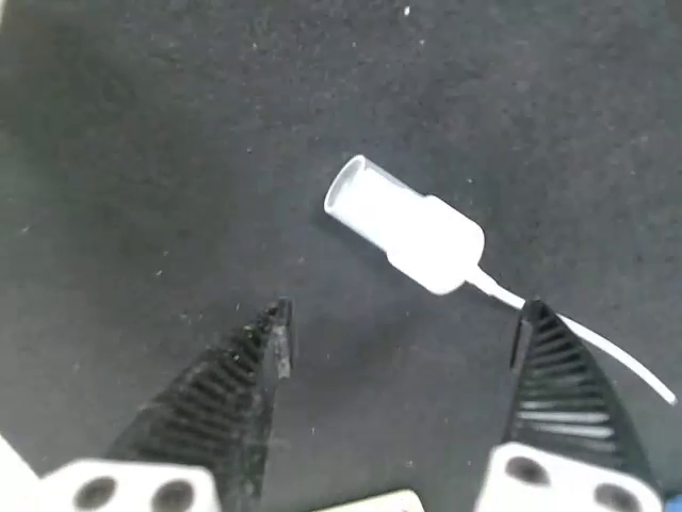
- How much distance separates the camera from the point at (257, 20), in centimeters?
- 11.7 cm
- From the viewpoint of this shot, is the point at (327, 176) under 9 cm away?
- nope
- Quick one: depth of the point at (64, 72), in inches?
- 4.6 in
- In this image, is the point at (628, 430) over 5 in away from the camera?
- nope
